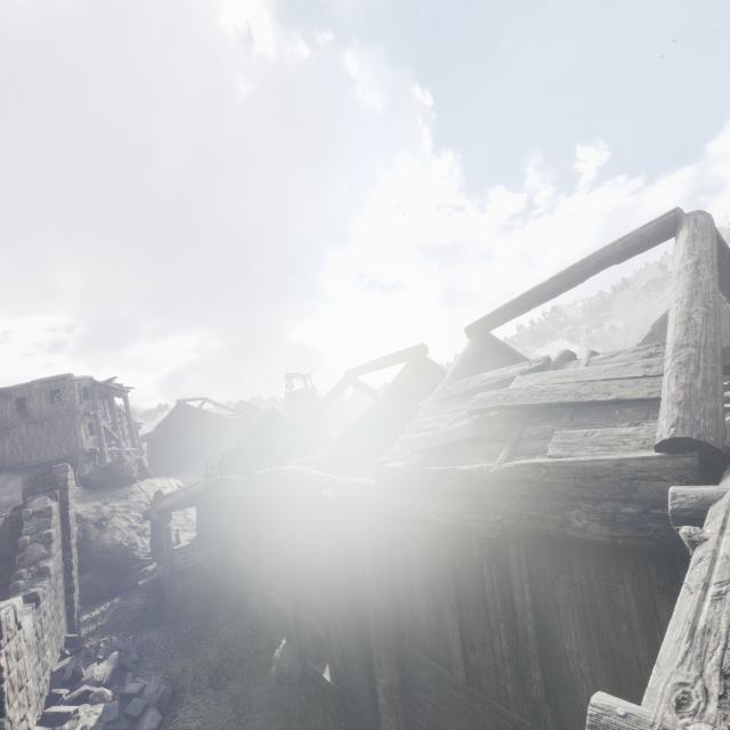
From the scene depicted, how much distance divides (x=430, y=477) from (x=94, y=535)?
2109 cm

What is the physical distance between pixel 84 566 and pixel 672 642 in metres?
24.3

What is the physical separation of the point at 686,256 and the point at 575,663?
17.5ft

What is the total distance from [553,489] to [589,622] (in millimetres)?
1319

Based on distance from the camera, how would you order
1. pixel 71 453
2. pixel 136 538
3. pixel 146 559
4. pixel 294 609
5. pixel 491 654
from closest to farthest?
pixel 491 654 → pixel 294 609 → pixel 146 559 → pixel 136 538 → pixel 71 453

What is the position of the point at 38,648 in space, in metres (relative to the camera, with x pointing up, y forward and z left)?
(-6.95, 8.95, 8.02)

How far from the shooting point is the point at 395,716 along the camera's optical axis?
235 inches

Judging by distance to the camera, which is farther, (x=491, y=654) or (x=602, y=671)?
(x=491, y=654)

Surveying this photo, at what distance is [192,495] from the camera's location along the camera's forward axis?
15.4 metres

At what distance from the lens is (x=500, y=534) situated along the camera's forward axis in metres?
4.38

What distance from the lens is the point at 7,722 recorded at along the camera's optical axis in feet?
18.0

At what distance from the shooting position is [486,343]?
988 cm

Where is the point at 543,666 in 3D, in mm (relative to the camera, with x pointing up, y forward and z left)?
(-3339, 4039, -1975)

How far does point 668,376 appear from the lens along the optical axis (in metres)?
3.66

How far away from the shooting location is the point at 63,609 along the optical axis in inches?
489

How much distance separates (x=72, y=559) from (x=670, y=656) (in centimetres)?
1801

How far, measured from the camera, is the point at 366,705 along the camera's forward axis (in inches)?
291

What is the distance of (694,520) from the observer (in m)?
2.53

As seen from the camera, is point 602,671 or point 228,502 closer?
point 602,671

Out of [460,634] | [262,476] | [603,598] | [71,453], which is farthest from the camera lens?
[71,453]

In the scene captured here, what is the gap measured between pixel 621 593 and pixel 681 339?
2.67 metres

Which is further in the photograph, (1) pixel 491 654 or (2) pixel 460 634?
(2) pixel 460 634

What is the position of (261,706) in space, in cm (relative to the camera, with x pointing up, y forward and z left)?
(-777, 830, 235)
